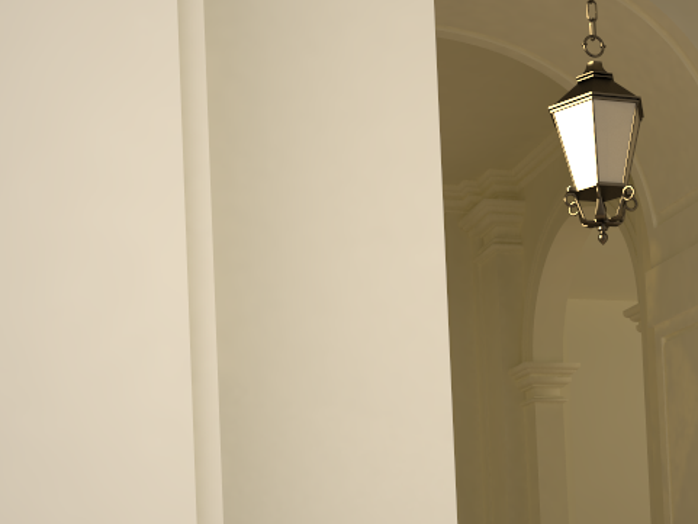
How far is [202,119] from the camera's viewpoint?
2383 millimetres

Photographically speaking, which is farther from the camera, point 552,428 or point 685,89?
point 552,428

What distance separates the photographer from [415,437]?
2.70 m

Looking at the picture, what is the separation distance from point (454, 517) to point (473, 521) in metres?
12.7

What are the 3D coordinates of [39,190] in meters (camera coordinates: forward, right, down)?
(2.25, -0.51, -0.11)

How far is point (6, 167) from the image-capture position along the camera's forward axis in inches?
88.2

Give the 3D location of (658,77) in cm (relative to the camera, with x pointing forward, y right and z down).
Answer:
(898, 211, -124)

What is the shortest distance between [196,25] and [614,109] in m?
4.11

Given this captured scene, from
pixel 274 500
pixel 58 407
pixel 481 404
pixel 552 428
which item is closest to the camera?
pixel 58 407

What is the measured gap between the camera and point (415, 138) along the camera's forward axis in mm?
2876

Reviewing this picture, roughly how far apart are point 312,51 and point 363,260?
451 millimetres

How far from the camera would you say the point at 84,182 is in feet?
7.44

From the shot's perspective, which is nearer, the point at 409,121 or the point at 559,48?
the point at 409,121

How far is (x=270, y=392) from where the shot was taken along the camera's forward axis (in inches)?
104

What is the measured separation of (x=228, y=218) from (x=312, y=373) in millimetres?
357

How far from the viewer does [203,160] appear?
237cm

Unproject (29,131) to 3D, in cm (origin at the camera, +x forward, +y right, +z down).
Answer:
(227, -52, -20)

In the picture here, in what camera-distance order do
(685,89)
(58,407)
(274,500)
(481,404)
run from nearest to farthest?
(58,407) < (274,500) < (685,89) < (481,404)

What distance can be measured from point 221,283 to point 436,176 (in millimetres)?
535

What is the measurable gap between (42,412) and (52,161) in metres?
0.42

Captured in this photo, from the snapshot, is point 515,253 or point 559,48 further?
point 515,253

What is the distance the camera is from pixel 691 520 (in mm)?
8736

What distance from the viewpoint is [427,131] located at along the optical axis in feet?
9.47
